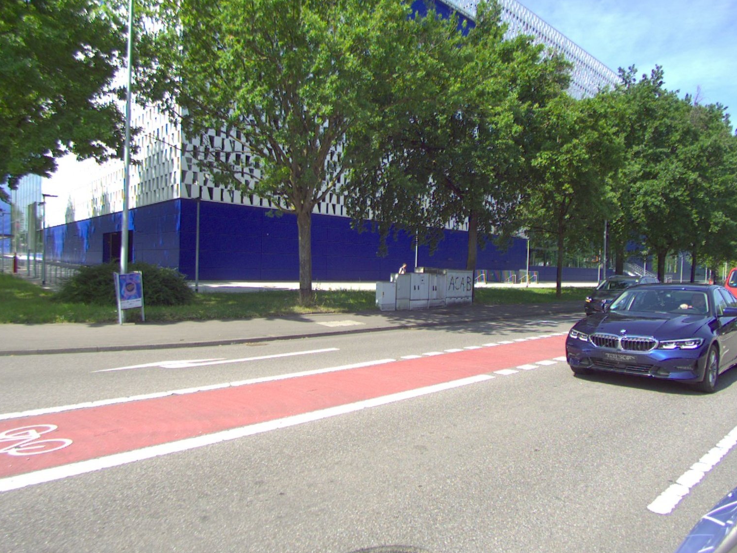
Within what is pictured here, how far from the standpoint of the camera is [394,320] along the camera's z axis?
1568 cm

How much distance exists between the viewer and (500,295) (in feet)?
97.2

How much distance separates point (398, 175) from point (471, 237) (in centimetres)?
752

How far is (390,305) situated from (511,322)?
453cm

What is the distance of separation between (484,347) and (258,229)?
922 inches

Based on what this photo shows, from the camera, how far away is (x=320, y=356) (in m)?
9.18

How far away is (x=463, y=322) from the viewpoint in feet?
56.3

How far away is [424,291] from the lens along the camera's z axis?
2050 cm

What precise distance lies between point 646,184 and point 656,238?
494 inches

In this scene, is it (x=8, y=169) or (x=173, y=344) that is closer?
(x=173, y=344)

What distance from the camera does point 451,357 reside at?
30.6ft

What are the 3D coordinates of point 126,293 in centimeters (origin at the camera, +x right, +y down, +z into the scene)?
(-621, 42, 1200)

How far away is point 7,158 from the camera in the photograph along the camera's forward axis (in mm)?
12190

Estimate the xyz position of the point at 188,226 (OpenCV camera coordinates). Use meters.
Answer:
(-10.69, -2.87, 28.13)

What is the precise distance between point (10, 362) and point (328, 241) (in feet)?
94.1

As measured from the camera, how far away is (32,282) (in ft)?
73.4

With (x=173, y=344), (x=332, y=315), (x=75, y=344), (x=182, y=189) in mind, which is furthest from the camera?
(x=182, y=189)

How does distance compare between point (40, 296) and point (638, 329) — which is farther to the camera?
point (40, 296)

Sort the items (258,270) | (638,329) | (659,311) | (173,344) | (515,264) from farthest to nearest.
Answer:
(515,264), (258,270), (173,344), (659,311), (638,329)

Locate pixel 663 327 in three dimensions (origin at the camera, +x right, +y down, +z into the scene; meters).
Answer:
(3.97, 0.66, 6.95)

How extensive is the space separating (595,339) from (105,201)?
3993cm

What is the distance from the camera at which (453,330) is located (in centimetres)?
1420

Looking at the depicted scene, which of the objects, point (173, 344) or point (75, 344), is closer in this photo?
point (75, 344)
